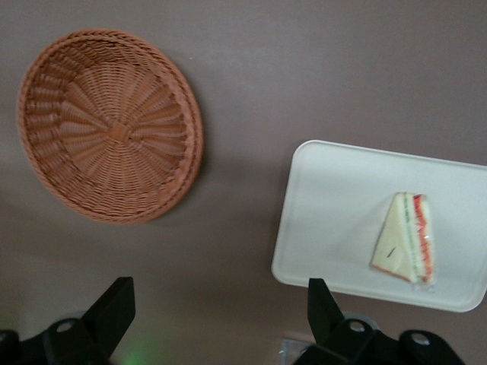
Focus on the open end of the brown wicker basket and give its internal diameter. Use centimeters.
approximately 27 centimeters
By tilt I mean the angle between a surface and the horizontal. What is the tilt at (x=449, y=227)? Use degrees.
approximately 0°
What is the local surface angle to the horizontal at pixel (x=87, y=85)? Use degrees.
approximately 3°
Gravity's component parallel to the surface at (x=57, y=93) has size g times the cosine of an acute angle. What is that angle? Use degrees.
approximately 36°
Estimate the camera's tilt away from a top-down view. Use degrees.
approximately 15°
